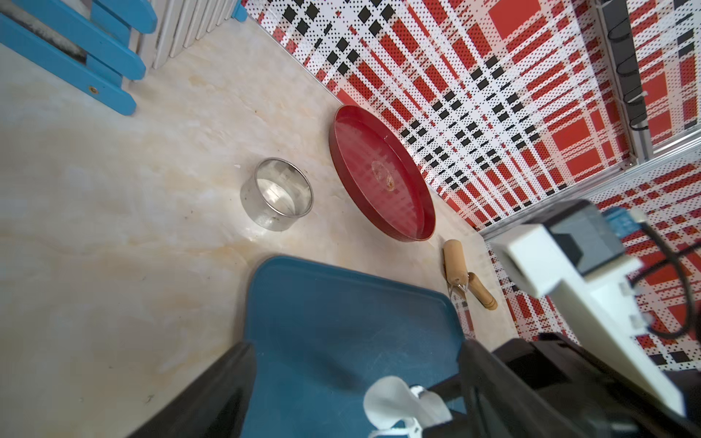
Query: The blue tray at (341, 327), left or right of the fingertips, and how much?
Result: Left: 0.5 inches
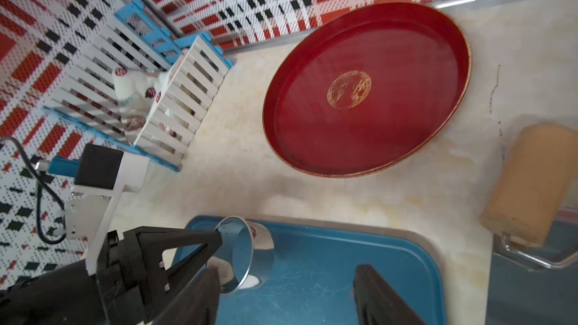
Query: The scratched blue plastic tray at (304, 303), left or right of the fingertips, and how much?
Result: Right: 0.9 inches
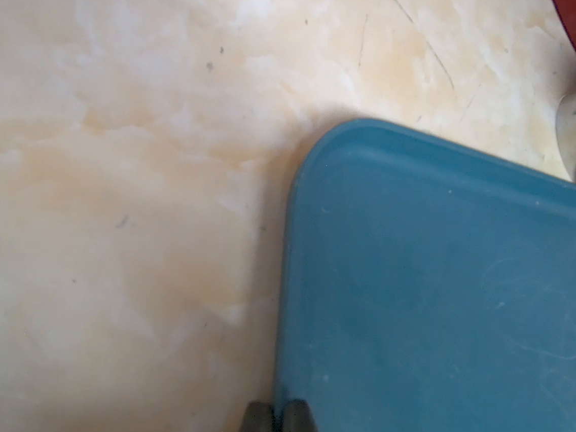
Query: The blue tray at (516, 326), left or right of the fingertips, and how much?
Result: Right: 3.9 inches
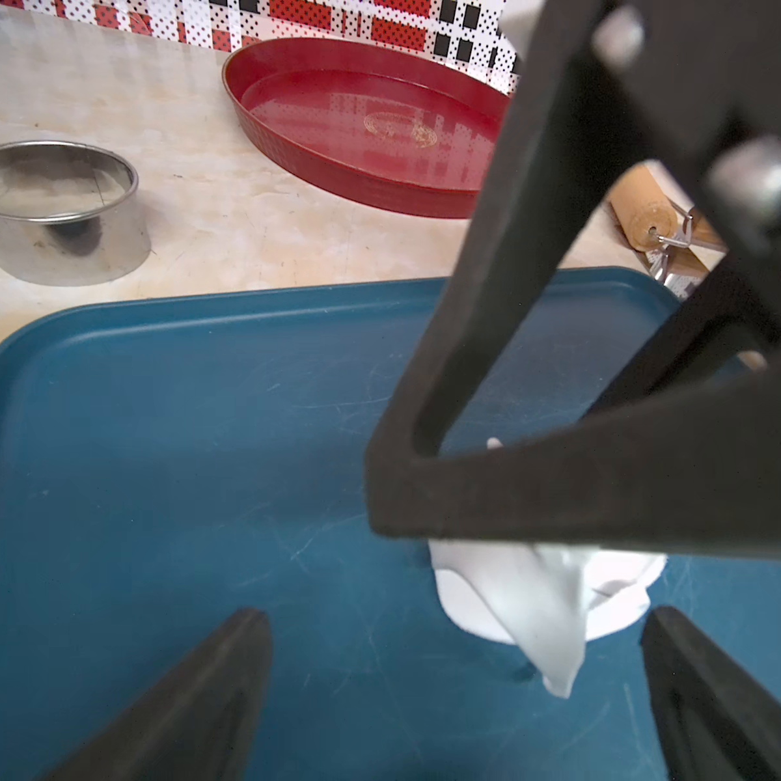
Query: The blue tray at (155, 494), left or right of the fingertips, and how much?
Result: Left: 4.2 inches
